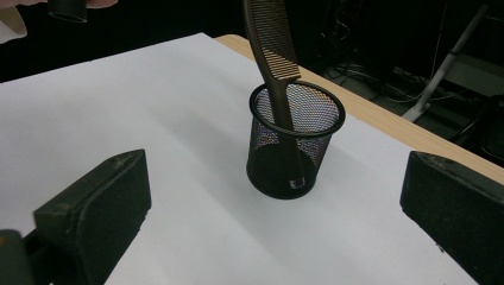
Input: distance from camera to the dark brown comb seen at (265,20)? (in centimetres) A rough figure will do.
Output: Roughly 25 cm.
